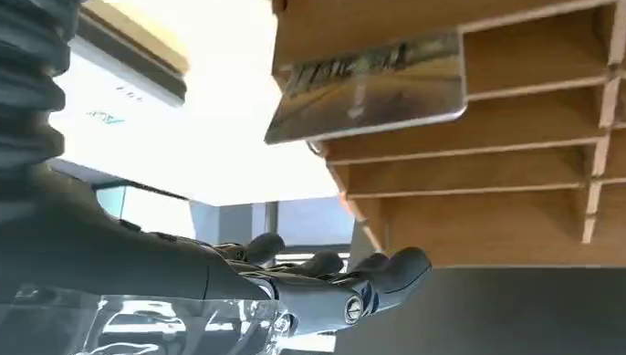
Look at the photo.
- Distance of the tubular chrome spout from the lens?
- not in frame
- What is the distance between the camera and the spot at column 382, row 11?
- approx. 122 mm
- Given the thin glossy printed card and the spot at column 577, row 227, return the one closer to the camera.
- the thin glossy printed card
